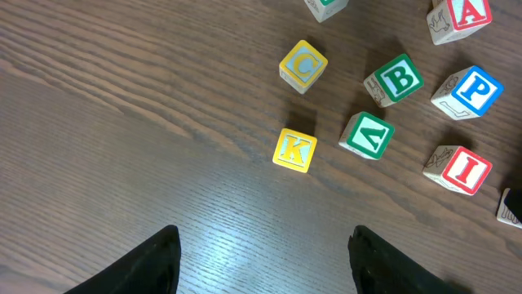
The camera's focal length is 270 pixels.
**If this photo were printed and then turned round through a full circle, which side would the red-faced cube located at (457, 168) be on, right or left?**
Right.

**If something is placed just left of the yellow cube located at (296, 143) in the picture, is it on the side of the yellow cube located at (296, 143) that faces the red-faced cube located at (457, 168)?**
No.

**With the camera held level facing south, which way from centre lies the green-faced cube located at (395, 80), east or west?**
West.

